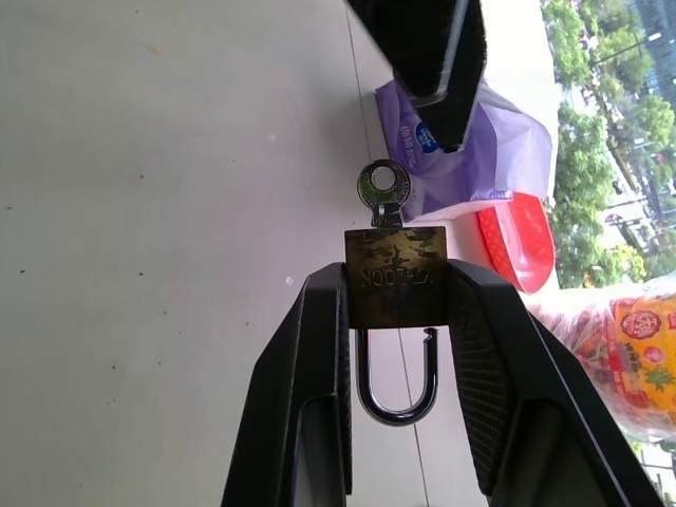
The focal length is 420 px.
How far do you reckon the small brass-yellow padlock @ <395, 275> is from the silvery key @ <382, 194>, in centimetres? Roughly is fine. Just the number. 2
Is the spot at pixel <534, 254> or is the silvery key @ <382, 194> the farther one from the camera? spot at pixel <534, 254>
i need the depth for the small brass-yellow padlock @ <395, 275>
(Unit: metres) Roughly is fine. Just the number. 0.10
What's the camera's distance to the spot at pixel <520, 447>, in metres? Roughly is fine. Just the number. 0.06
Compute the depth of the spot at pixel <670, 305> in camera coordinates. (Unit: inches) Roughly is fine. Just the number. 14
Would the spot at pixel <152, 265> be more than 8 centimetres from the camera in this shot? Yes.
